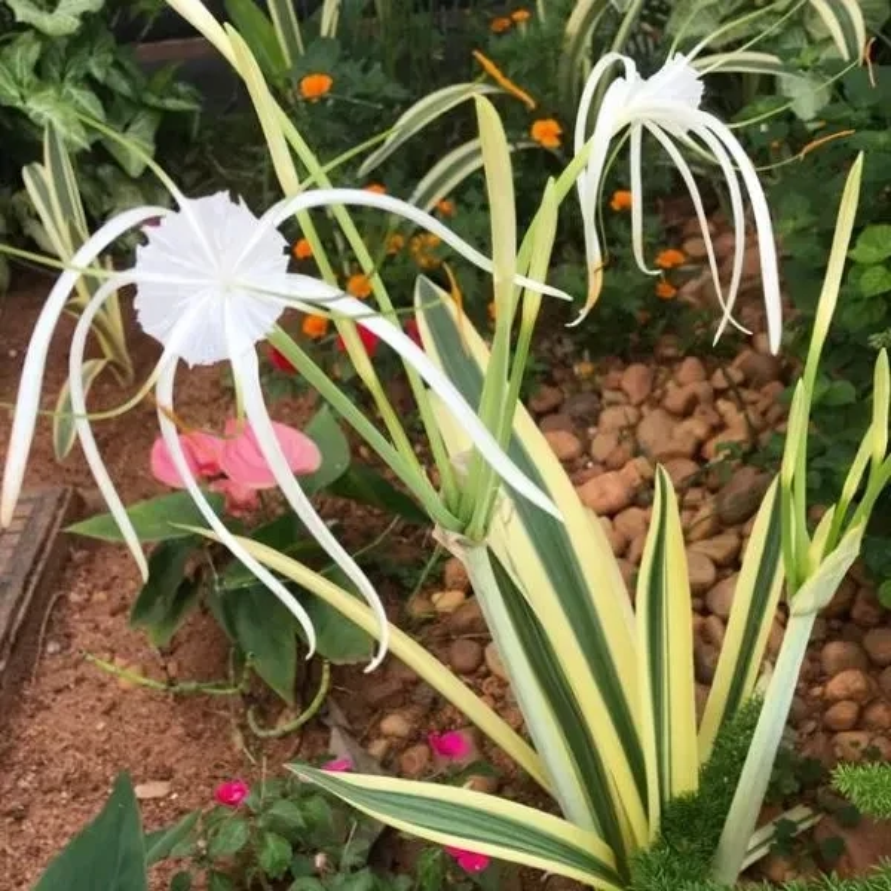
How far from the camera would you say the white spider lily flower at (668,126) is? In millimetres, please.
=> 837 mm.
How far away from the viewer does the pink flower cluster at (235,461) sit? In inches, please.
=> 45.8 in.
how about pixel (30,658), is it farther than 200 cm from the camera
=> No.
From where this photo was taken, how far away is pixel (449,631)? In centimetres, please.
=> 126.4 cm.
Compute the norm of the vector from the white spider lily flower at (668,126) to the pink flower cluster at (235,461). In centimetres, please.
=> 41.9 cm.
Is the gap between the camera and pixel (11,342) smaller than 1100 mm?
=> No.
